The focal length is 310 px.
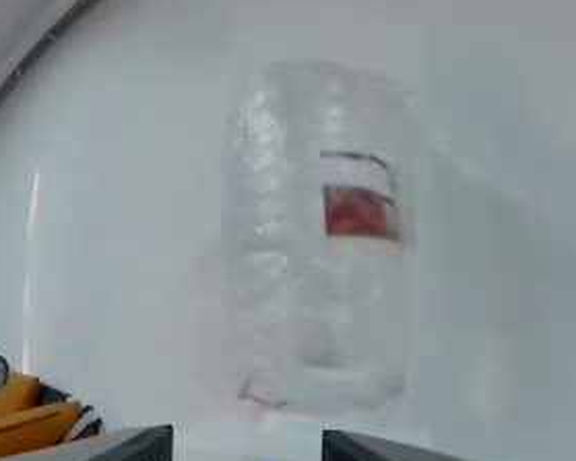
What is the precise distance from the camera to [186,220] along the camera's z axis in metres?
0.918

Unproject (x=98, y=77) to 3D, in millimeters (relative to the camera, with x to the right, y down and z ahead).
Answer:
(-964, -841, 1428)

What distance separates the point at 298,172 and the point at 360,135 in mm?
103

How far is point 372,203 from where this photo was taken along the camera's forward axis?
0.422 metres

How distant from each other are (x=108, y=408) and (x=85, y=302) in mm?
417

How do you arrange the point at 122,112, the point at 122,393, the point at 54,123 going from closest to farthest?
1. the point at 122,393
2. the point at 122,112
3. the point at 54,123

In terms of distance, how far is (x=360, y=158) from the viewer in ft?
1.434

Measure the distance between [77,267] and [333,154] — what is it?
1.168 m

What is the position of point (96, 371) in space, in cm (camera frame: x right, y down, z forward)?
(-69.6, 49.8, 93.3)

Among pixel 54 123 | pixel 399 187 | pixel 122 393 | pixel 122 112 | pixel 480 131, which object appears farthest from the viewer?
pixel 54 123

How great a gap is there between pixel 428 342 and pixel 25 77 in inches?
131.93

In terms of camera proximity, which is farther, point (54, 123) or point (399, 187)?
point (54, 123)

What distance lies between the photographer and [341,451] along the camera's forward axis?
0.228ft

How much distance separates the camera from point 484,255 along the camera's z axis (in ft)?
1.950

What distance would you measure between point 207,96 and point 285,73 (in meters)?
0.625

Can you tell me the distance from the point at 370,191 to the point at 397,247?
0.087 m

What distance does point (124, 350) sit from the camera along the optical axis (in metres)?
0.898

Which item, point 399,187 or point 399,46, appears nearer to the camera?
point 399,187

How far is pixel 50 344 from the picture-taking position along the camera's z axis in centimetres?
109.1

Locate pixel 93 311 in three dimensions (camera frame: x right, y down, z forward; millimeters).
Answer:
(-724, 286, 1007)

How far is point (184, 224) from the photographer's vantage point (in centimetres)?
91.6

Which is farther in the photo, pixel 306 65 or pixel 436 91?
pixel 436 91

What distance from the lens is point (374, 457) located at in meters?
0.063
